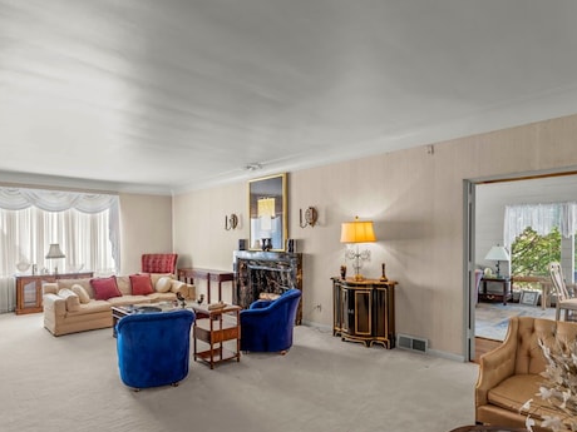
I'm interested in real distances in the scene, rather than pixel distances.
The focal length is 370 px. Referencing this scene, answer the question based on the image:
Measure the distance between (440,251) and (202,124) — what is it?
326 cm

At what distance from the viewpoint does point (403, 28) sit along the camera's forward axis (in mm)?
2453

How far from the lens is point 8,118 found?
3961 mm

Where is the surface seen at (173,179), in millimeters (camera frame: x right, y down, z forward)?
(-2602, -806, 8273)

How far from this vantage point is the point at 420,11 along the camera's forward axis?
2.29m

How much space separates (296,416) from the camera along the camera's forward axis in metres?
2.97

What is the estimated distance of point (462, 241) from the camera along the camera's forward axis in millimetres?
4439

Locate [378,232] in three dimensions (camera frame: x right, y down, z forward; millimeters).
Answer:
(1252, 241, 5303)

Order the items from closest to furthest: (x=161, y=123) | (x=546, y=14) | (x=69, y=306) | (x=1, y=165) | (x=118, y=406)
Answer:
(x=546, y=14) < (x=118, y=406) < (x=161, y=123) < (x=69, y=306) < (x=1, y=165)

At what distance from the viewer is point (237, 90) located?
341cm

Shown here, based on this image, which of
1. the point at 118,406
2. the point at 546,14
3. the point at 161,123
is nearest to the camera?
the point at 546,14

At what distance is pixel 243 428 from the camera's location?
2.76 m

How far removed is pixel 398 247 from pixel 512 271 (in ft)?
18.4

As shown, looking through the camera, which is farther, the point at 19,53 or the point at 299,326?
the point at 299,326

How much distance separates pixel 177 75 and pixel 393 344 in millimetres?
4138

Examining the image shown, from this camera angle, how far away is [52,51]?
2.58m

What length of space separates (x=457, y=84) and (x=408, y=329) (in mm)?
3050

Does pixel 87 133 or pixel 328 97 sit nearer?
pixel 328 97

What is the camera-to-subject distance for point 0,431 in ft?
8.74

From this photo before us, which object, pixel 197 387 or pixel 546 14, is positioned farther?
pixel 197 387

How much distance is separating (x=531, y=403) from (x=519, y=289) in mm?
7446

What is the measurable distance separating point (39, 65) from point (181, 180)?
226 inches

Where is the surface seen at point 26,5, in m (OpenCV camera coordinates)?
(-1.47, -1.18, 2.07)
